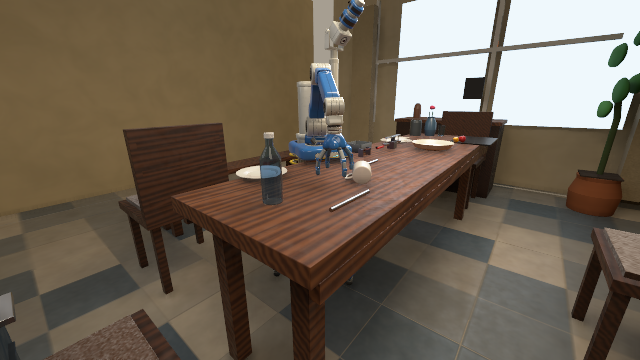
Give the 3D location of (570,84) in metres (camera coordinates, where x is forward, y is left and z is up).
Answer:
(2.956, -2.855, 1.088)

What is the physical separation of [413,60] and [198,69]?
3.303 m

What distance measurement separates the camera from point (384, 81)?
439.4 centimetres

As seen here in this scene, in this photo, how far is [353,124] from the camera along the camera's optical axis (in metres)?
4.671

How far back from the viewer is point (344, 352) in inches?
48.24

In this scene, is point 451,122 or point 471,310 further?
point 451,122

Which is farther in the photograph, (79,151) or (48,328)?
(79,151)

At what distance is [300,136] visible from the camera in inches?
63.08

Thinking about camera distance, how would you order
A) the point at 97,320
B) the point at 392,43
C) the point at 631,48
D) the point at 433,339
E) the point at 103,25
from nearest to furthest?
the point at 433,339 < the point at 97,320 < the point at 631,48 < the point at 103,25 < the point at 392,43

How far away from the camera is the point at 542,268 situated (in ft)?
5.978

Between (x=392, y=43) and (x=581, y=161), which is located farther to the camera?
(x=392, y=43)

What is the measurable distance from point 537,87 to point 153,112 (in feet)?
16.401

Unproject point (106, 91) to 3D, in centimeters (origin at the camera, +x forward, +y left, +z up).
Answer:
(321.3, 264.5, 109.6)

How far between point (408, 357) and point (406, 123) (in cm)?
291.4

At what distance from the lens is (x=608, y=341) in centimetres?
101.1

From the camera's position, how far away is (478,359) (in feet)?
3.894

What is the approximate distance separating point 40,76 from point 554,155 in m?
5.988

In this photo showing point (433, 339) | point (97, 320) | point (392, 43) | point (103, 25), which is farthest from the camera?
point (392, 43)

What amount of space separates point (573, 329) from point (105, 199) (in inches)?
173.18

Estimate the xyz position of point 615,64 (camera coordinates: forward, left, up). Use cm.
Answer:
(236.0, -268.9, 105.1)

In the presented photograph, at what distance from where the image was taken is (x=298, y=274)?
579 millimetres

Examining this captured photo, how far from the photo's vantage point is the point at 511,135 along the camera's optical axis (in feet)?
11.372

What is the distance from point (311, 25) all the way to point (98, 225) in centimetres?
532.1
